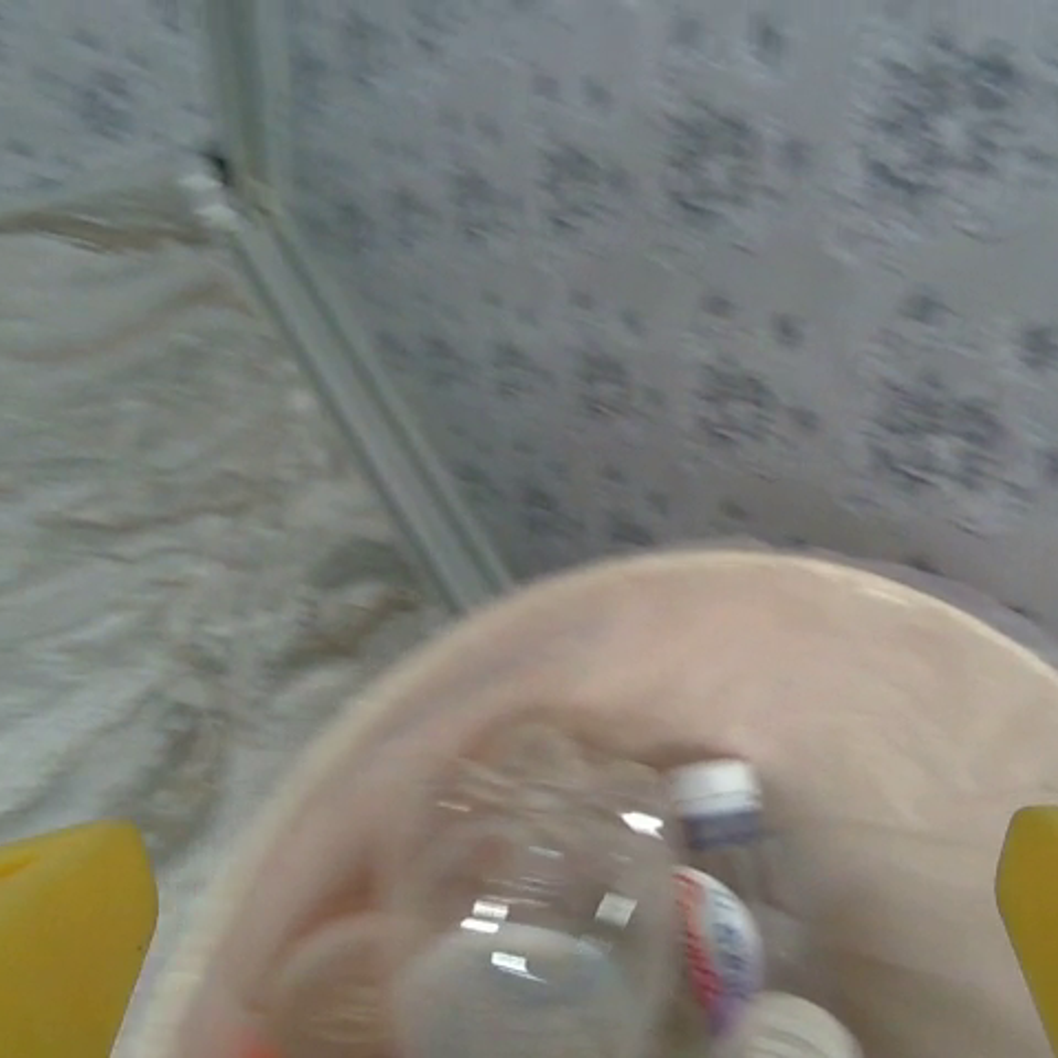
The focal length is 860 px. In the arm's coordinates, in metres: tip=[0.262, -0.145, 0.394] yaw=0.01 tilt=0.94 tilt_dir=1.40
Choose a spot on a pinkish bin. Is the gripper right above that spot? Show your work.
Pinkish bin: at (895, 662)
Going straight down, the gripper lands at: (426, 931)
Error right in the image ≈ 0.121 m
Error up in the image ≈ 0.066 m
Image right, in the arm's axes = (cos(yaw), sin(yaw)) = (cos(0.01), sin(0.01)) = (1.000, 0.010)
Image up, in the arm's axes = (-sin(yaw), cos(yaw)) = (-0.010, 1.000)
Move = error right · image right + error up · image up = 0.121 · (1.000, 0.010) + 0.066 · (-0.010, 1.000) = (0.120, 0.067) m
Target = tip + move = (0.262, -0.145) + (0.120, 0.067) = (0.382, -0.078) m
Distance to move = √(0.120² + 0.067²) = 0.137 m
Lined up (within 0.02 m)? 0.137 ≥ 0.02, so no
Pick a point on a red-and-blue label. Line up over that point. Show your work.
Red-and-blue label: at (719, 937)
Going straight down, the gripper lands at: (426, 931)
Error right in the image ≈ 0.101 m
Error up in the image ≈ -0.002 m
Image right, in the arm's axes = (cos(yaw), sin(yaw)) = (cos(0.01), sin(0.01)) = (1.000, 0.010)
Image up, in the arm's axes = (-sin(yaw), cos(yaw)) = (-0.010, 1.000)
Move = error right · image right + error up · image up = 0.101 · (1.000, 0.010) + (-0.002) · (-0.010, 1.000) = (0.101, -0.001) m
Target = tip + move = (0.262, -0.145) + (0.101, -0.001) = (0.363, -0.146) m
Distance to move = √(0.101² + (-0.001)²) = 0.101 m
Already lined up (within 0.02 m)? 0.101 ≥ 0.02, so no
